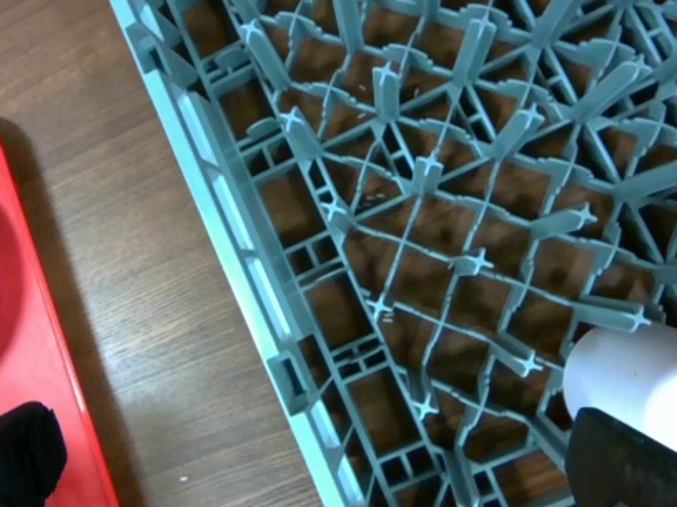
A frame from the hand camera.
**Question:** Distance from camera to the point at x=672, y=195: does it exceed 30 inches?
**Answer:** no

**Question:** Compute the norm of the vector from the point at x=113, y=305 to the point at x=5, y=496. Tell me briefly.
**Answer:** Straight line: 12.6 inches.

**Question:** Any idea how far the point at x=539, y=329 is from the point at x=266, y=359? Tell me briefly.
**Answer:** Estimated: 6.9 inches.

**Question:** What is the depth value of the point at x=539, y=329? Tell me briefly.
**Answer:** 13.3 inches from the camera.

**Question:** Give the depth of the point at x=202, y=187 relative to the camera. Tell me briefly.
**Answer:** Looks like 10.4 inches.

